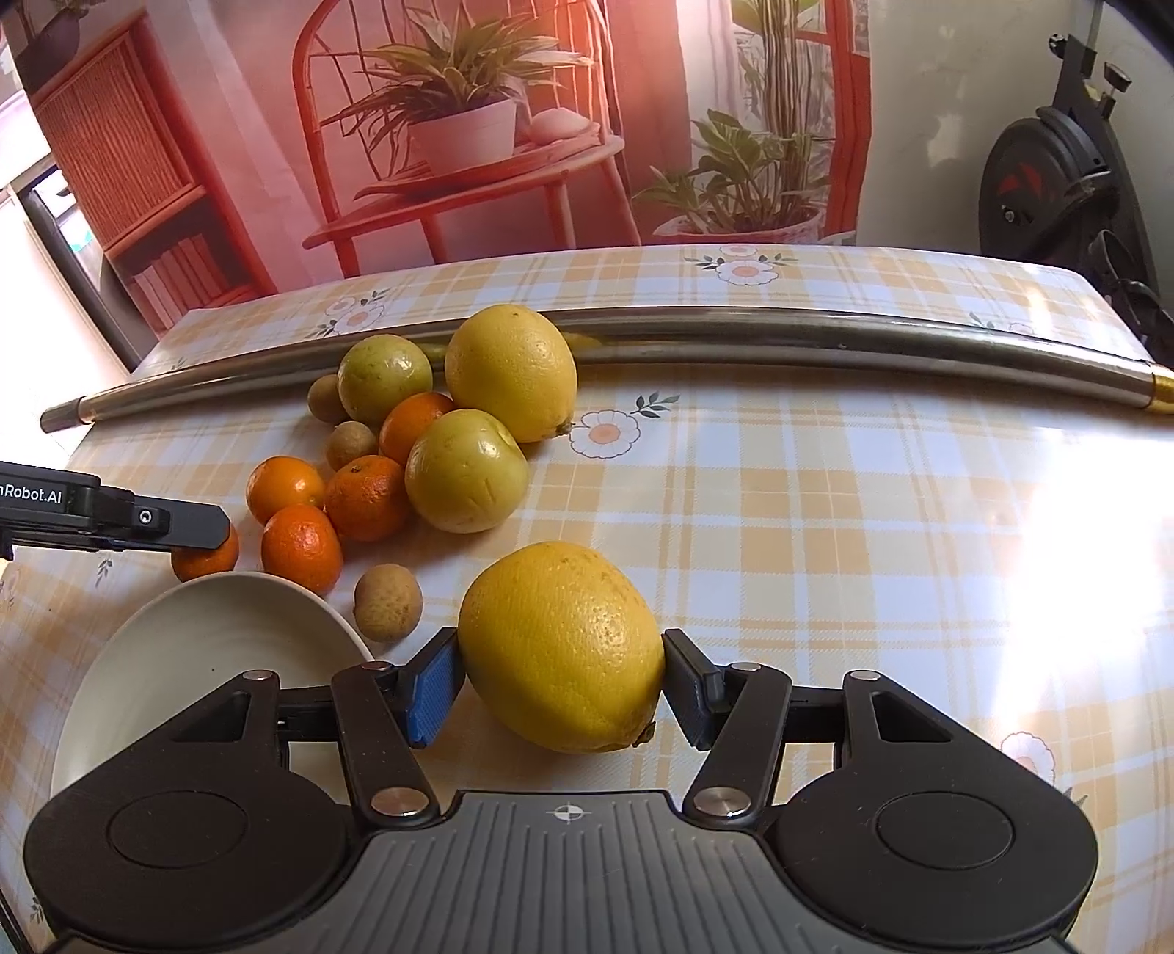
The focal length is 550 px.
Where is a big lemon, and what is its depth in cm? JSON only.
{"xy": [556, 634], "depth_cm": 11.7}
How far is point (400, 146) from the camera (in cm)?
56.3
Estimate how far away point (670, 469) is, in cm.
22.1
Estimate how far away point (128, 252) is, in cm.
49.9
